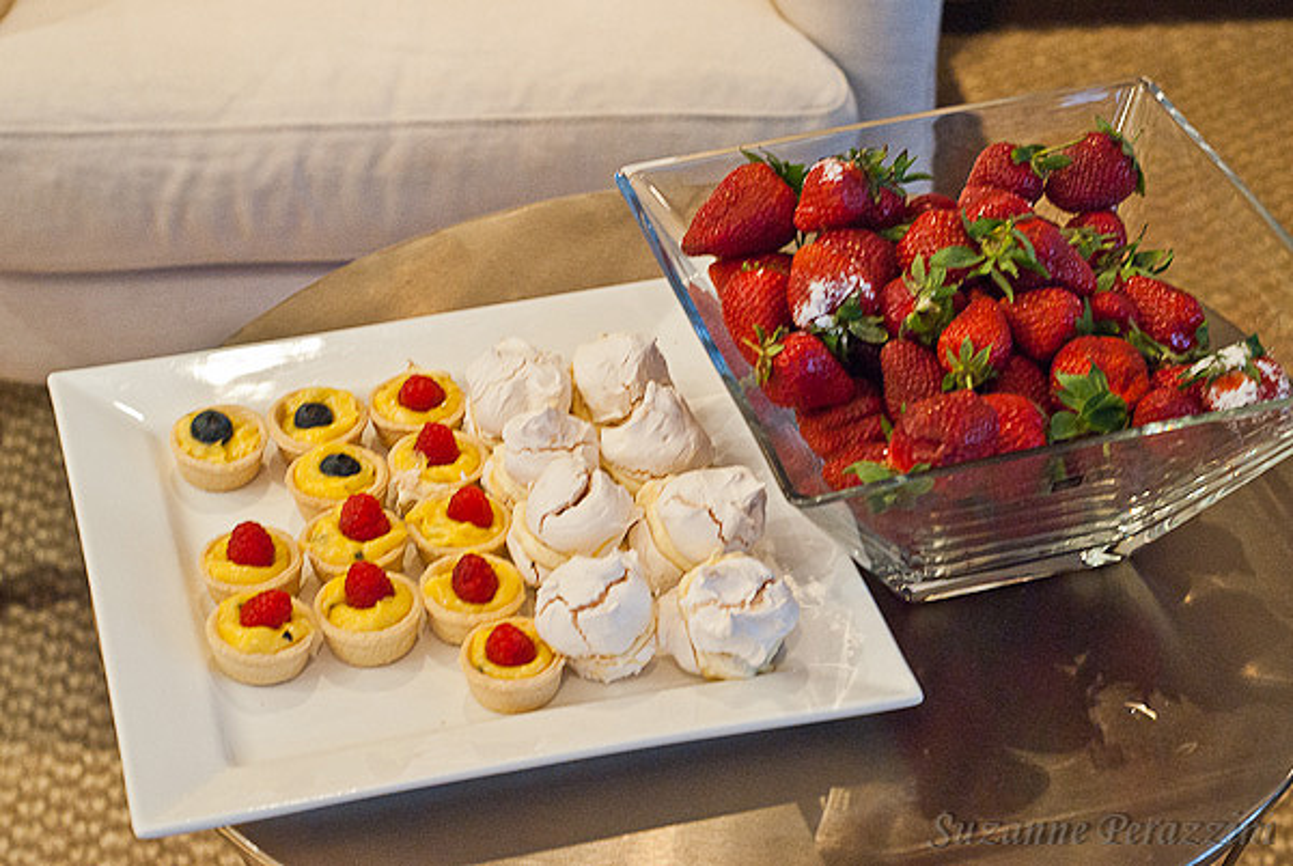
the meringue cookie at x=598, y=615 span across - 51 mm
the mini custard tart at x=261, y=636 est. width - 45 mm
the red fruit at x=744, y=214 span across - 37 mm
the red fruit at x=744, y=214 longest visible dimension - 54 mm
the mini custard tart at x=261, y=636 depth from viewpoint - 891 mm
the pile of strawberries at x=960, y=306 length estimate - 252 mm
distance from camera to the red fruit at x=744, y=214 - 966 mm
